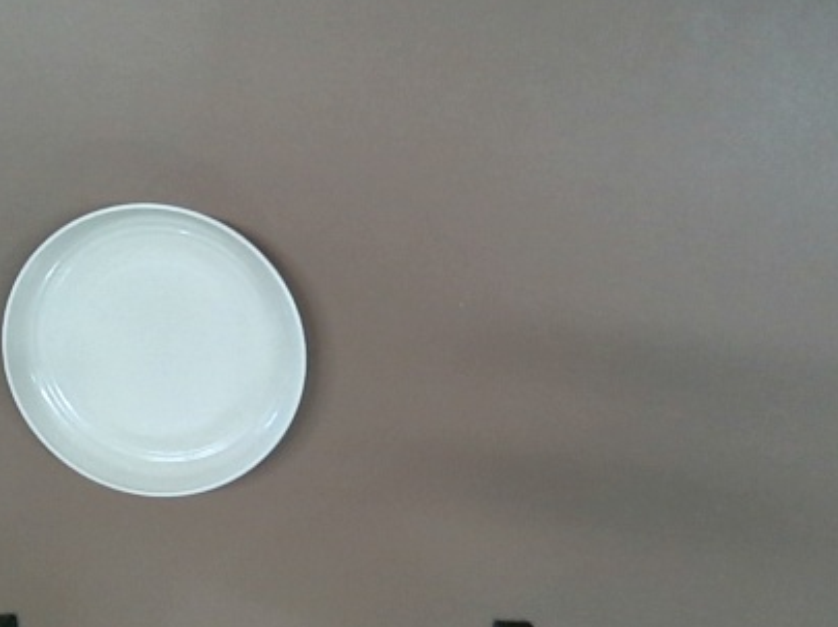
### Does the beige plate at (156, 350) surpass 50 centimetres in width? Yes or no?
No

